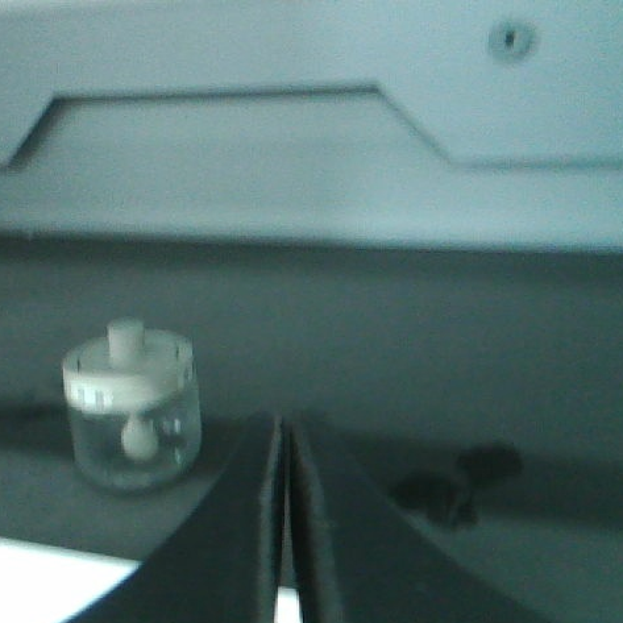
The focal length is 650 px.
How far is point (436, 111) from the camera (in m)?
0.895
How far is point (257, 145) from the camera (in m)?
0.997
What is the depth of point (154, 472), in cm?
40.5
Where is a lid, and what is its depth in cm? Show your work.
Position in the image: (131, 369)
Edge pixels: (62, 366), (191, 366)
Apparent span = 191 - 62 = 129 px
Physical span ~ 7.8 cm
Distance from the camera = focal length * physical span / apparent span = 650 * 7.8 / 129 = 39.3 cm
